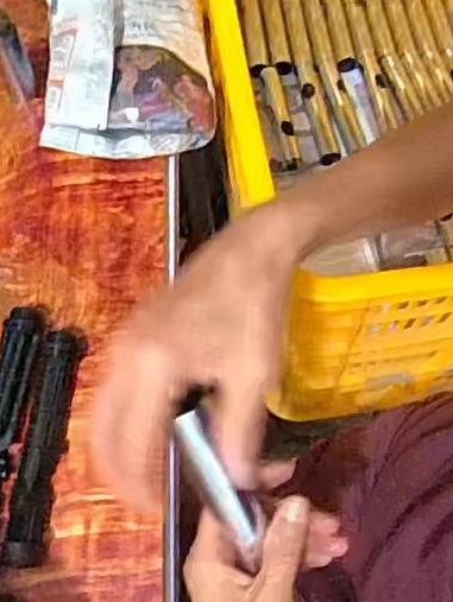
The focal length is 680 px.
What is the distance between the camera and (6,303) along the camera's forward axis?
1.634 feet

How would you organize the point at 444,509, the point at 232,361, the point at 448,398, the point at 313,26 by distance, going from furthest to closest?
the point at 313,26 → the point at 448,398 → the point at 444,509 → the point at 232,361

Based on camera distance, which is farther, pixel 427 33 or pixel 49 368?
pixel 427 33

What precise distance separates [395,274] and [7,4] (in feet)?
1.438

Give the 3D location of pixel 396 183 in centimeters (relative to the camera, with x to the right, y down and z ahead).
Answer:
(9.0, -6.2, 35.2)

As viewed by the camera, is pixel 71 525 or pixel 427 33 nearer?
pixel 71 525

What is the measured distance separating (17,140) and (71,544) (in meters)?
0.319

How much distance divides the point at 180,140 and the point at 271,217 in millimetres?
253

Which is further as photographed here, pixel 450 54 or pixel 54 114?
pixel 450 54

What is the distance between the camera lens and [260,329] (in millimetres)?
304

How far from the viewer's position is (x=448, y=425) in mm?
478

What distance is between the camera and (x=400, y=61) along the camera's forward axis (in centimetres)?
103.5

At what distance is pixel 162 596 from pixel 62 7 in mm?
426

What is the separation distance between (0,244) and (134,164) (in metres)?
0.118

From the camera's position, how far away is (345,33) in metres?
0.996

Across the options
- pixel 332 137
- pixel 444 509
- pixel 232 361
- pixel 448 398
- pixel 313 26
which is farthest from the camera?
pixel 313 26

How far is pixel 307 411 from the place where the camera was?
67.4cm

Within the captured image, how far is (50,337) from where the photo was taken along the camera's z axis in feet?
1.544

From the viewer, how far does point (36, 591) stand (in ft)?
1.362

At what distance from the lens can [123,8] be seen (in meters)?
0.563

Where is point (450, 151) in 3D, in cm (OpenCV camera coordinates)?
(12.2, -8.2, 36.1)

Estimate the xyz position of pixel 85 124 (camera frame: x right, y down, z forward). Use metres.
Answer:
(-0.098, -0.124, 0.490)

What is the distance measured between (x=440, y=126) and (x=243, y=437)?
0.208 meters
